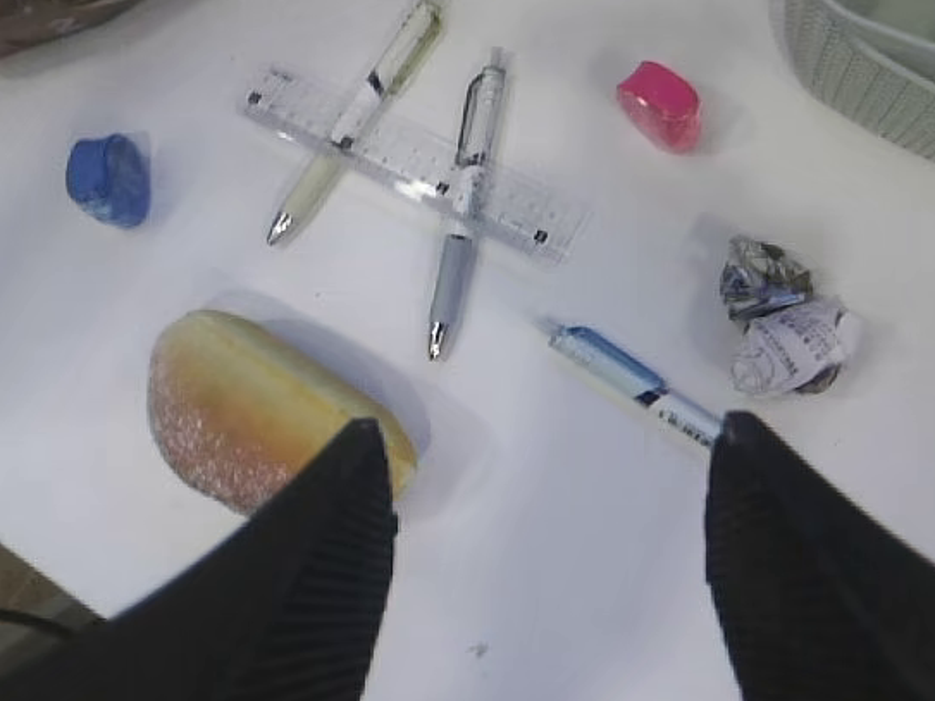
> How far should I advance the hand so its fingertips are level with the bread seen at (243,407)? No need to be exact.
16 cm
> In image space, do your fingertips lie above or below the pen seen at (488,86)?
below
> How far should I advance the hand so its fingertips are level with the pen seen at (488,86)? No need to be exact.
29 cm
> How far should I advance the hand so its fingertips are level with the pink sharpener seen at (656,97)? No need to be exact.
25 cm
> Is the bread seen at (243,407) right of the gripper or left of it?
left
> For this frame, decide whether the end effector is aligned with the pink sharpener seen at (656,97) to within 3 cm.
no
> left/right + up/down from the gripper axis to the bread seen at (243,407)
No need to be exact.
11 cm left / 10 cm down
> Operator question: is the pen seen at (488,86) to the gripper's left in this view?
yes
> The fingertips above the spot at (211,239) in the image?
no
